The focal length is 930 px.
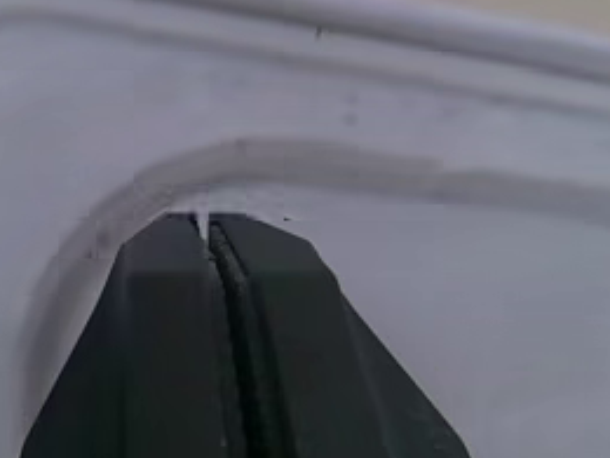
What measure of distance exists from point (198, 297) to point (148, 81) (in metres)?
0.04

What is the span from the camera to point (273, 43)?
0.367 feet

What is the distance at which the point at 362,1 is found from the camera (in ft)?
0.37

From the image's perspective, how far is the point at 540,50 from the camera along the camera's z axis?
0.393 feet

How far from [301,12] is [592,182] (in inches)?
1.60

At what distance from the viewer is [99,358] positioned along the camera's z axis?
0.07 meters

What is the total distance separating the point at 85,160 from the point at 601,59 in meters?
0.07

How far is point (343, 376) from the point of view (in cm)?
7.0

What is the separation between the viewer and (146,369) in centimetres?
6.8

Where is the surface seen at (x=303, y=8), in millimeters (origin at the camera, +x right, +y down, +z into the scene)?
(0, -27, 112)

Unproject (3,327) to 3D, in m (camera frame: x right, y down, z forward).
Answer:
(-0.032, 0.011, 0.095)

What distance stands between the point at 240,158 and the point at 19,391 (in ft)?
0.12

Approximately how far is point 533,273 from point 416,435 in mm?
51

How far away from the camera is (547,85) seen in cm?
12.1

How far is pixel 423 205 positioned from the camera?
0.11 metres

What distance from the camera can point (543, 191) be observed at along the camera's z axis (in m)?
0.12

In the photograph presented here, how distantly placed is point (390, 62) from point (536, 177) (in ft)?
0.07

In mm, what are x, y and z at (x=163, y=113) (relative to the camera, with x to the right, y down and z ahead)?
(-16, -13, 106)
